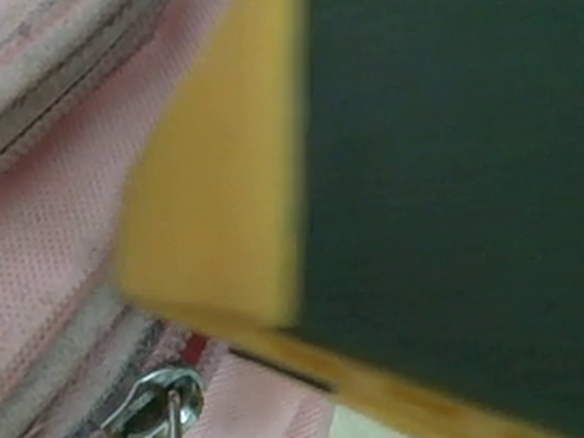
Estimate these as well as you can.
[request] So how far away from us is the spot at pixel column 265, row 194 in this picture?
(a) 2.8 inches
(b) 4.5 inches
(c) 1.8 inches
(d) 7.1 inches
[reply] (a) 2.8 inches
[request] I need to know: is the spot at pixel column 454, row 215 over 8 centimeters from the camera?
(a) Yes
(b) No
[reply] (b) No
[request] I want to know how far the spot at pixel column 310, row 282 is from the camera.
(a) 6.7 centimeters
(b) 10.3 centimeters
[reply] (a) 6.7 centimeters
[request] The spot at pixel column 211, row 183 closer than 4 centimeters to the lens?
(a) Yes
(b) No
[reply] (b) No
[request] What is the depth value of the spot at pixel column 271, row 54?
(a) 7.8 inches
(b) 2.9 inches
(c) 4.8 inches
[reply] (b) 2.9 inches
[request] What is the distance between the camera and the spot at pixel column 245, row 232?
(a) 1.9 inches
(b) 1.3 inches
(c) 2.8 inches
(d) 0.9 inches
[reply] (c) 2.8 inches
